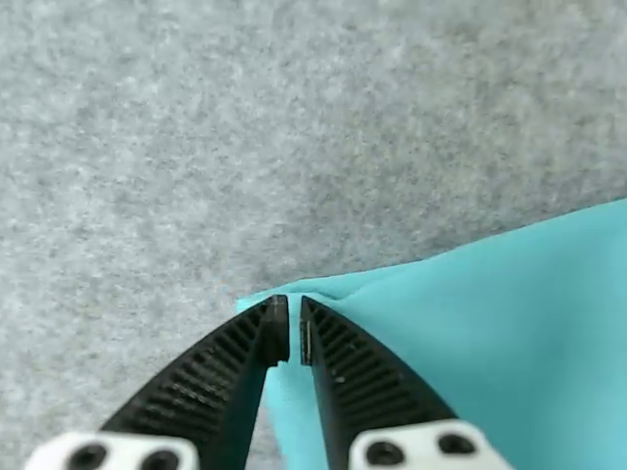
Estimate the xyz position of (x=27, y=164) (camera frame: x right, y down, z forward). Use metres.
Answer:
(-0.086, -0.021, 0.140)

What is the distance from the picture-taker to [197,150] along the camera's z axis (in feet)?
0.46

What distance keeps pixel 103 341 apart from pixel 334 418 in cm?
9.6

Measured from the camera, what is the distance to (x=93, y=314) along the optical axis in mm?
148

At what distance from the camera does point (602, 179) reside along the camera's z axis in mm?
143

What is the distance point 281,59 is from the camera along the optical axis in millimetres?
135

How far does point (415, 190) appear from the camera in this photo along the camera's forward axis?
143 mm

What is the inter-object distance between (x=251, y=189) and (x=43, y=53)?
0.242ft

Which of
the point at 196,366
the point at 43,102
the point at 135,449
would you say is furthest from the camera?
the point at 43,102

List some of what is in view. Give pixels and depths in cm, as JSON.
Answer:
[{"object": "teal shirt", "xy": [470, 334], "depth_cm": 13.8}]

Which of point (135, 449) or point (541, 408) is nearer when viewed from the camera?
point (135, 449)

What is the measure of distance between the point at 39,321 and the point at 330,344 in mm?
102

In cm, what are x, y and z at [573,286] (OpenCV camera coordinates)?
(8.1, 1.6, 13.4)

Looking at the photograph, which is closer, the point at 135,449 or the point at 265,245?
the point at 135,449

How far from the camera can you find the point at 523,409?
0.14m

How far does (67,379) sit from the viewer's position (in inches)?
5.97

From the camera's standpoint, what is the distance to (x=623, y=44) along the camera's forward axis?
0.448ft

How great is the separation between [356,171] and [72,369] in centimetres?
11.5
